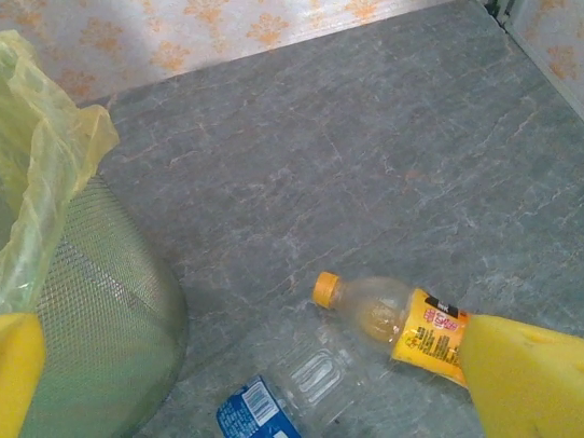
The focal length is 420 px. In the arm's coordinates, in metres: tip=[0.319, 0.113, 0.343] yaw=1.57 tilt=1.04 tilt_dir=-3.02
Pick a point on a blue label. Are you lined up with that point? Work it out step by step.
Blue label: at (274, 400)
Spot straight below the gripper: (326, 415)
Offset right in the picture ≈ -0.038 m
Offset up in the picture ≈ 0.010 m
Picture right, in the arm's axes = (cos(yaw), sin(yaw)) = (cos(1.57), sin(1.57)) = (0.001, 1.000)
Picture up, in the arm's axes = (-sin(yaw), cos(yaw)) = (-1.000, 0.001)
Move = offset right · picture right + offset up · picture up = -0.038 · (0.001, 1.000) + 0.010 · (-1.000, 0.001) = (-0.010, -0.038) m
Target = tip + move = (0.319, 0.113) + (-0.010, -0.038) = (0.309, 0.075) m
Distance to move = √((-0.010)² + (-0.038)²) = 0.039 m
Lined up (within 0.02 m)? 0.039 ≥ 0.02, so no
